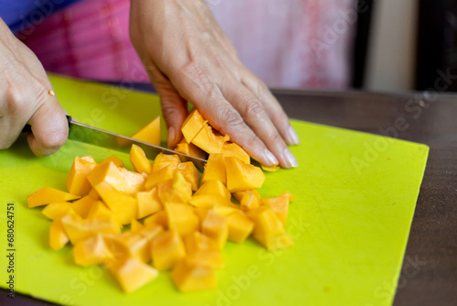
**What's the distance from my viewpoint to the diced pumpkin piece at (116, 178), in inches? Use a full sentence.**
The diced pumpkin piece at (116, 178) is at a depth of 24.0 inches.

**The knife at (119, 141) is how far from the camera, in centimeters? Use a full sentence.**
Measured from the camera, the knife at (119, 141) is 68.9 centimeters away.

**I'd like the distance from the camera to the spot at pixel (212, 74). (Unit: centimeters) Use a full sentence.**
The spot at pixel (212, 74) has a depth from the camera of 70.7 centimeters.

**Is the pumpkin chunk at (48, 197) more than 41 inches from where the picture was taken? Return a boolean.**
False

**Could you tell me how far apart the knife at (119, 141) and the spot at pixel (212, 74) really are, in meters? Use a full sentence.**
The spot at pixel (212, 74) lies at a distance from the knife at (119, 141) of about 0.111 meters.

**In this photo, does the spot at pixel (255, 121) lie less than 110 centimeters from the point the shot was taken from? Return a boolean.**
True

